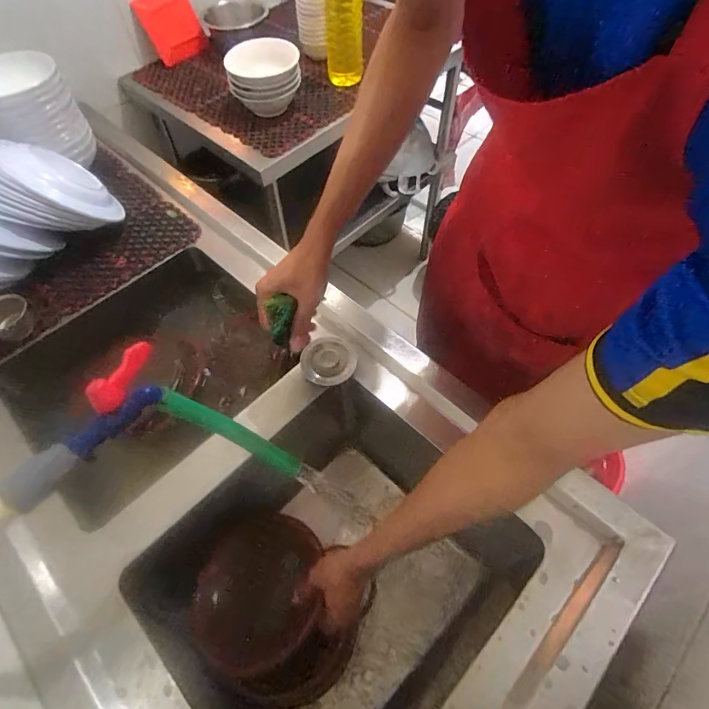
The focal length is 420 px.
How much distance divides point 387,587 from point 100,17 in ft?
4.86

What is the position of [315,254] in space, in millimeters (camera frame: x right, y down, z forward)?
(-48, -121, 511)

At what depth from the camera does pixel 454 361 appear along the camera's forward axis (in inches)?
26.95

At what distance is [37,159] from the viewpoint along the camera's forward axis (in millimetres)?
746

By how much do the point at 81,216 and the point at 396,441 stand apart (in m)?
0.75

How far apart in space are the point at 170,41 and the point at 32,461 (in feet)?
4.29

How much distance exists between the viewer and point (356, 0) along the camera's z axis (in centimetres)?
95.1

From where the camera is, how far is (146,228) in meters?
0.83

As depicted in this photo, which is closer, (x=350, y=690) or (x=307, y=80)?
(x=350, y=690)

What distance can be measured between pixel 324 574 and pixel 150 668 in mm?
216

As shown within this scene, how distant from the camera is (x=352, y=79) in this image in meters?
1.09

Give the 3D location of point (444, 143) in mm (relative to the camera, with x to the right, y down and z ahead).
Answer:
(320, -753, 1529)

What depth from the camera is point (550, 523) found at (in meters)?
0.53

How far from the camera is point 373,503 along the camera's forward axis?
0.82 metres

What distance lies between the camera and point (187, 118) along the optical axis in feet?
3.41

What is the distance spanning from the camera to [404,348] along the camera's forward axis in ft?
2.13

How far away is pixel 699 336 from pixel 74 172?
3.166 feet

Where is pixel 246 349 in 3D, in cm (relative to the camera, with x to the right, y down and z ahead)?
(-19.2, -0.8, 74.1)

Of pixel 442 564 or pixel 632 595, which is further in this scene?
pixel 442 564

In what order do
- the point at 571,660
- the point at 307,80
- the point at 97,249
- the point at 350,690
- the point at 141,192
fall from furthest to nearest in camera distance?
the point at 307,80 > the point at 141,192 > the point at 97,249 > the point at 350,690 > the point at 571,660

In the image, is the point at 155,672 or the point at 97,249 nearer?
the point at 155,672

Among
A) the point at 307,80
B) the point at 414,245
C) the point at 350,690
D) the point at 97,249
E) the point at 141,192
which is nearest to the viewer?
the point at 350,690

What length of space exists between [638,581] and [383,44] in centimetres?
66.3
